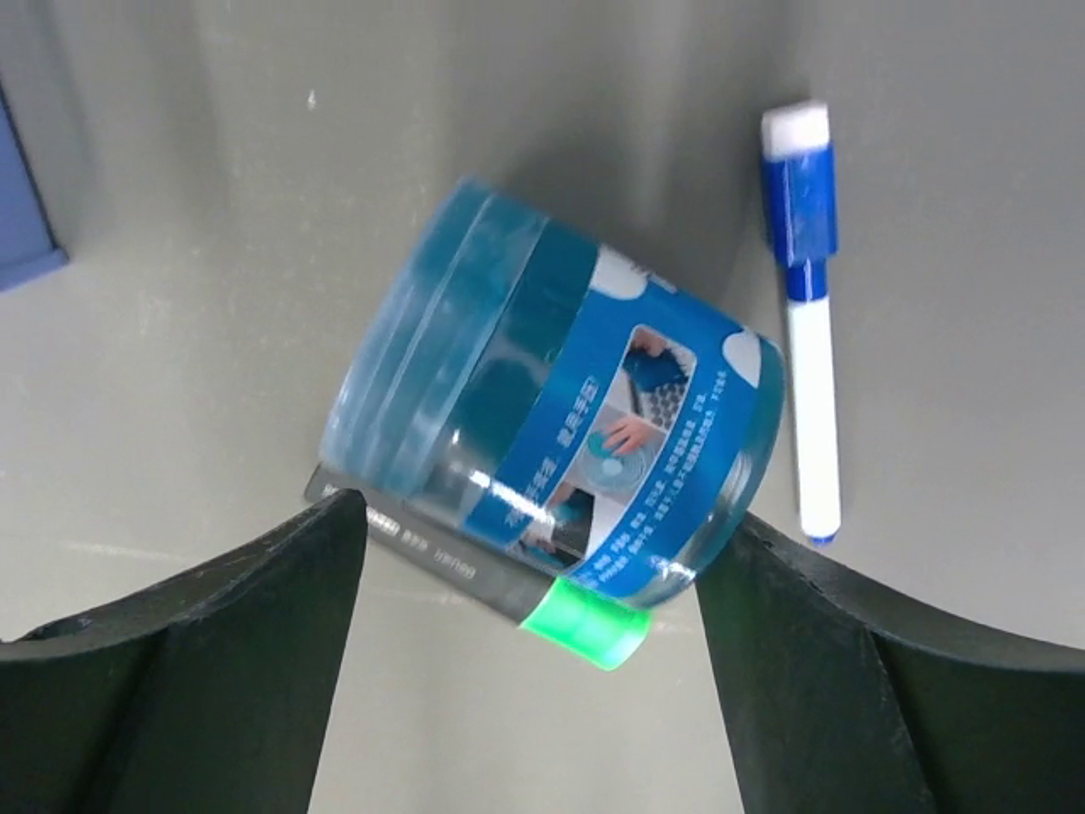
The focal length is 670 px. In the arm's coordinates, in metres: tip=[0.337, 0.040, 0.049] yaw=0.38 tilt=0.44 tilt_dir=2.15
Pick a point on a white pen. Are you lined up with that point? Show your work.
White pen: at (797, 144)
Where the gripper would land: (540, 427)
Offset right in the picture ≈ 0.053 m
Offset up in the picture ≈ 0.075 m
Picture right, in the arm's axes = (cos(yaw), sin(yaw)) = (cos(0.38), sin(0.38)) = (0.929, 0.371)
Picture up, in the arm's axes = (-sin(yaw), cos(yaw)) = (-0.371, 0.929)
Move = offset right × picture right + offset up × picture up = 0.053 × (0.929, 0.371) + 0.075 × (-0.371, 0.929) = (0.021, 0.089) m
Target = tip + move = (0.337, 0.040) + (0.021, 0.089) = (0.358, 0.129) m
Distance to move = √(0.021² + 0.089²) = 0.091 m
Lined up (within 0.02 m)? 0.091 ≥ 0.02, so no
